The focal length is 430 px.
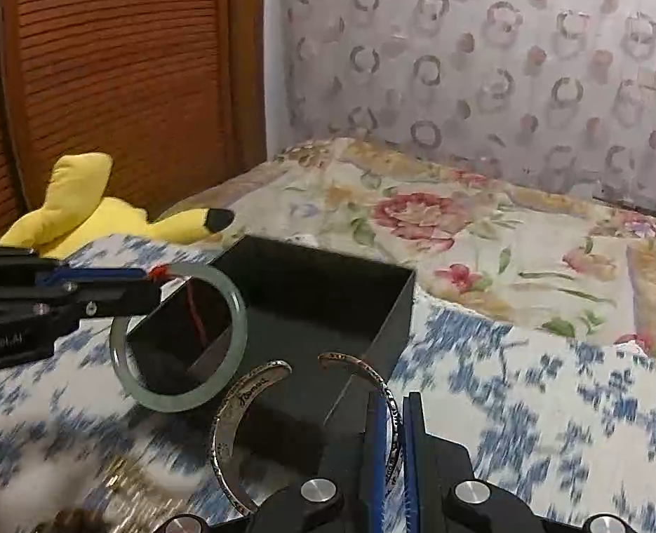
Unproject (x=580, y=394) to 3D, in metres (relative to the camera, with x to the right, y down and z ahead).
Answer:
(0.160, 0.081, 0.234)

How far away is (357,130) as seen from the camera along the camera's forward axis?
85.34 inches

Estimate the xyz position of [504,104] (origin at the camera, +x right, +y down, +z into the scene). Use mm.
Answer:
(777, -758, 1768)

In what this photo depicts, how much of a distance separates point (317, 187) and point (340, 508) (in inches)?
46.02

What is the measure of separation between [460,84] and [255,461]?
1.970 meters

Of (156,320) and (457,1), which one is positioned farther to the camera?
(457,1)

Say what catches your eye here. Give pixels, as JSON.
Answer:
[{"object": "silver cuff bracelet", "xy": [242, 409]}]

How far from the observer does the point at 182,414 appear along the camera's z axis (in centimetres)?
24.1

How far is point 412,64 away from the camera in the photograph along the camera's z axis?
187.3 cm

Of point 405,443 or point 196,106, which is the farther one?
point 196,106

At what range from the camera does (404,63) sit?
6.184ft

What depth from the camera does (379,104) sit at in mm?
2043

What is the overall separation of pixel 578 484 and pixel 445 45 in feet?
6.514

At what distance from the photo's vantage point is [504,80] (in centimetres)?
171.2

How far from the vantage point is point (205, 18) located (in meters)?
1.090

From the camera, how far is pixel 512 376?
0.835 feet

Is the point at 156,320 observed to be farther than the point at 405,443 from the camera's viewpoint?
Yes

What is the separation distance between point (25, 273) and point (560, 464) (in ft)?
0.989
